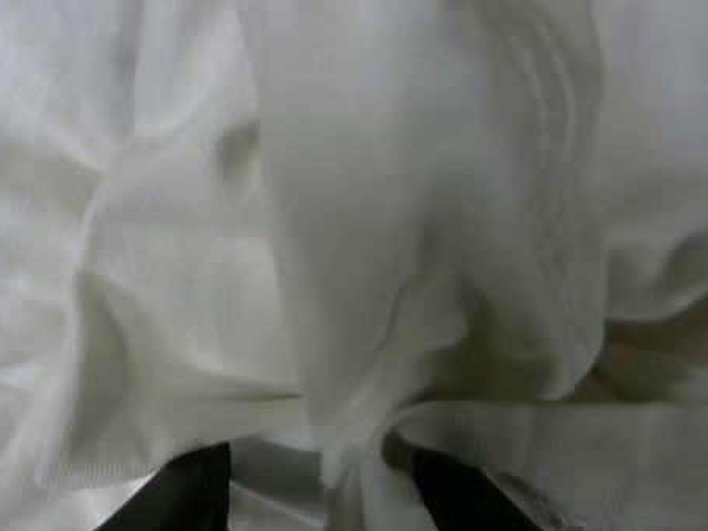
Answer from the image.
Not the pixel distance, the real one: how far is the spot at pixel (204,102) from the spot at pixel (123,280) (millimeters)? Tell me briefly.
My estimate is 35 mm.

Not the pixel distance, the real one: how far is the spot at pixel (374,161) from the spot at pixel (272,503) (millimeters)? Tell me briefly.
My estimate is 70 mm.

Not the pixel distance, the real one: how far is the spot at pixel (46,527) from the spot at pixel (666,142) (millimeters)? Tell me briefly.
My estimate is 149 mm.

